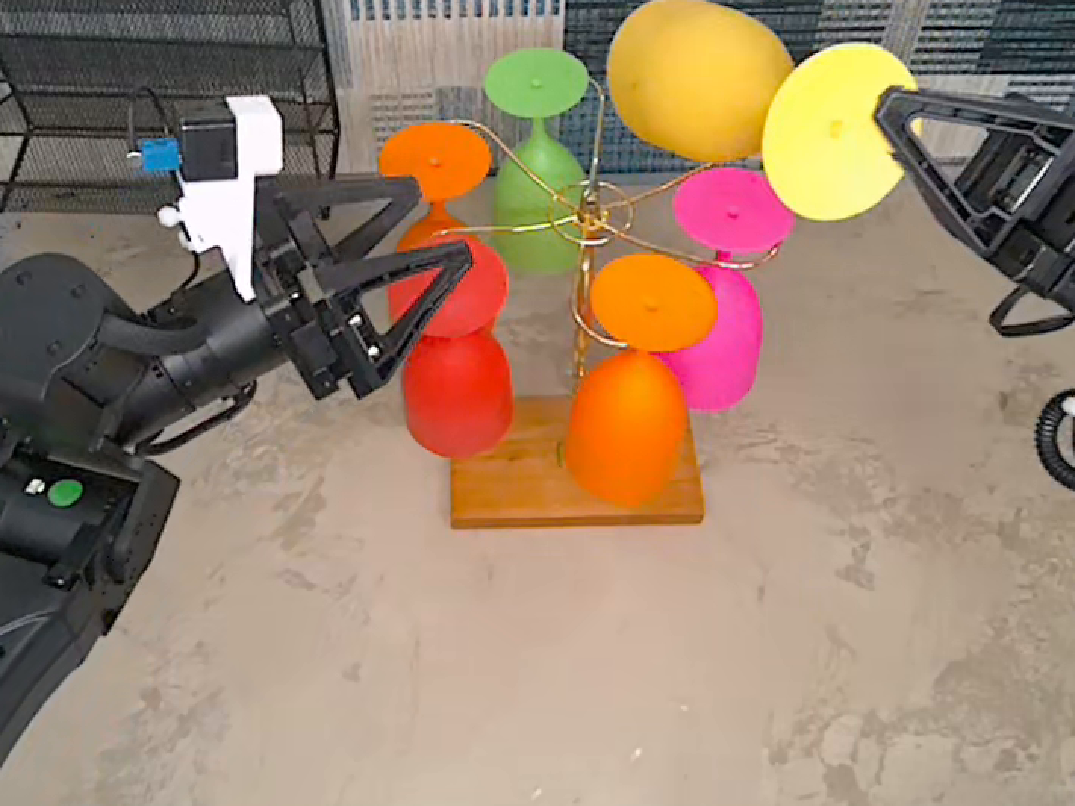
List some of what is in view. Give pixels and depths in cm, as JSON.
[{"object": "green wine glass", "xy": [536, 226], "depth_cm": 77.1}, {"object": "wooden rack base", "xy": [509, 485], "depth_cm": 99.4}]
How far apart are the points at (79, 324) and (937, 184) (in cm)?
37.2
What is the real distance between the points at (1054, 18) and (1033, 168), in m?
0.756
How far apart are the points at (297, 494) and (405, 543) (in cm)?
10.8
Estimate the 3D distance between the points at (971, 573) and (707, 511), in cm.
22.4
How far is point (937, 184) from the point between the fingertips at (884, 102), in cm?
4.2
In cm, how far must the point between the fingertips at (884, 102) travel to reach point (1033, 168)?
7.0
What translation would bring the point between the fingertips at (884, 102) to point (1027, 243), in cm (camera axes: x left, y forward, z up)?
-5.6, -1.0, -6.1
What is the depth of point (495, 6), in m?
1.115
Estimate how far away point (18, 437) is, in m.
0.558
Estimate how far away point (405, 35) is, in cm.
114.3
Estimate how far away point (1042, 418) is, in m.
0.549
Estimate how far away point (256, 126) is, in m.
0.528
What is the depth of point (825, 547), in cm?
96.8
